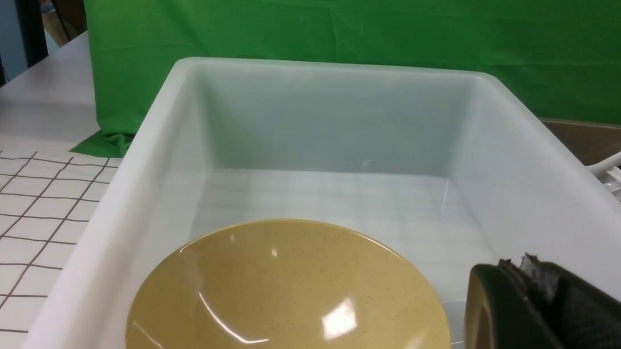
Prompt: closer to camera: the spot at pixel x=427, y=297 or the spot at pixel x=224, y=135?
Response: spot at pixel x=427, y=297

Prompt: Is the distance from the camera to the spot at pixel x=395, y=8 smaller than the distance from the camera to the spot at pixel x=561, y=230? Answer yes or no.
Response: no

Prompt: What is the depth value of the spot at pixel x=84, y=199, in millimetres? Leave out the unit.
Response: 632

